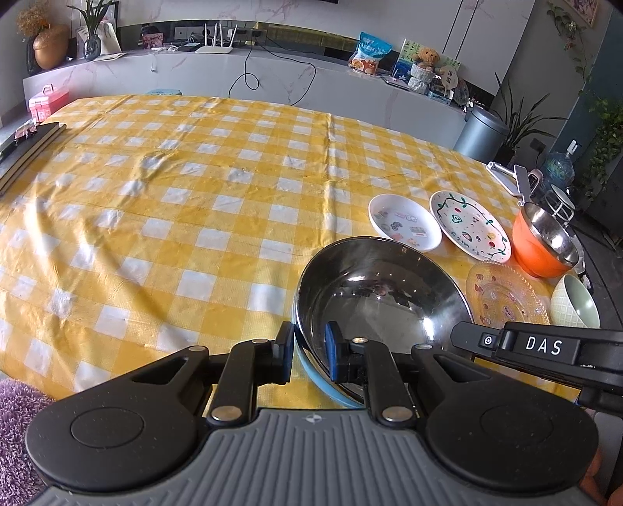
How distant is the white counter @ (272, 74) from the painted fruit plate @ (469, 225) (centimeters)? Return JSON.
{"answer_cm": 136.7}
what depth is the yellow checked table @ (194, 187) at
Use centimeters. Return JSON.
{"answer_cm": 31.4}
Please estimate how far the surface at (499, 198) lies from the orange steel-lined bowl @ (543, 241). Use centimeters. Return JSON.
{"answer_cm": 22.9}
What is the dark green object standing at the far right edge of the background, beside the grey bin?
A potted plant
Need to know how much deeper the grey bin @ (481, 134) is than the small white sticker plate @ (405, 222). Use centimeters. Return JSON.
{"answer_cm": 93.5}
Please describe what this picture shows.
A black robotic gripper is positioned over a table covered with a yellow and white checked cloth, with bowls and plates gathered on the right and a long white counter holding plants and various items in the background.
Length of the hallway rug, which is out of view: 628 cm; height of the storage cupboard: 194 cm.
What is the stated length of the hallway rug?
628 cm
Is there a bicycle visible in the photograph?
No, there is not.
